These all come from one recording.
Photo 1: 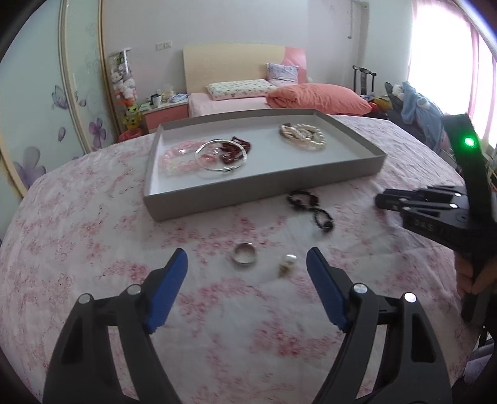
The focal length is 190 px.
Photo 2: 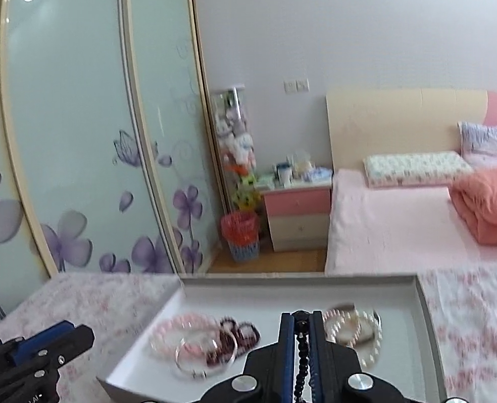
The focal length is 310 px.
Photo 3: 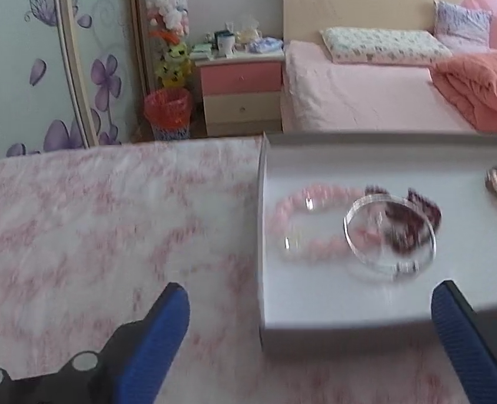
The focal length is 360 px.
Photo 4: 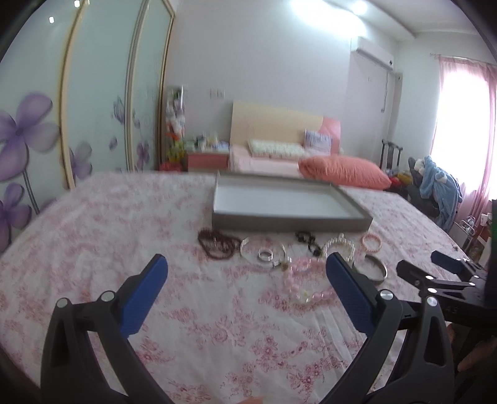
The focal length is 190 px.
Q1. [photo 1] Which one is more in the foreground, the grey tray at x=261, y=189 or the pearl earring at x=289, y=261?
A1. The pearl earring.

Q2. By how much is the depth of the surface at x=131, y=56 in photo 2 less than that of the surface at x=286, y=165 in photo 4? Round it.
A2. 36 centimetres.

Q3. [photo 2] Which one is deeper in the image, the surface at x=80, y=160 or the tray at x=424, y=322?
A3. The surface at x=80, y=160.

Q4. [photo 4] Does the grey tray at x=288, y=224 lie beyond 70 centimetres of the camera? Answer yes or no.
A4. No.

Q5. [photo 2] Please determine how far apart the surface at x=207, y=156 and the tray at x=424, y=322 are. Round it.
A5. About 213 centimetres.

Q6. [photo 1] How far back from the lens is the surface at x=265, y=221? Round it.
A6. About 18 centimetres.

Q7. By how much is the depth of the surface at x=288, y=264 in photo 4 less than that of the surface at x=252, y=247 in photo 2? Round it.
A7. 183 centimetres.

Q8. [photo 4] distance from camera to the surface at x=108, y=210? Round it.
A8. About 31 centimetres.

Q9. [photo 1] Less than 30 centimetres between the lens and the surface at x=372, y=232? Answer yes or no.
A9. Yes.

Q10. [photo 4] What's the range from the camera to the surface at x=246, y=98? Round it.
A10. About 205 centimetres.

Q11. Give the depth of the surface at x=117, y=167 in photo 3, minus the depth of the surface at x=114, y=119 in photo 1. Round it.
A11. -122 centimetres.

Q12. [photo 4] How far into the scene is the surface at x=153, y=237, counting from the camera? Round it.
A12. About 27 centimetres.

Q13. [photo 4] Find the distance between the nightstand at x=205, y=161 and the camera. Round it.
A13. About 199 centimetres.

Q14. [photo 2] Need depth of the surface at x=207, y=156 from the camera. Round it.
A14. About 229 centimetres.

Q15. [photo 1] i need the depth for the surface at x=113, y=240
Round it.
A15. About 16 centimetres.

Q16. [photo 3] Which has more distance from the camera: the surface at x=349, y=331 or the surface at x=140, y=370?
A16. The surface at x=349, y=331.

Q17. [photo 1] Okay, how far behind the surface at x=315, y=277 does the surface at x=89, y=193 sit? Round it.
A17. About 12 centimetres.

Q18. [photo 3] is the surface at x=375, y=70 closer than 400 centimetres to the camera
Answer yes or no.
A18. Yes.

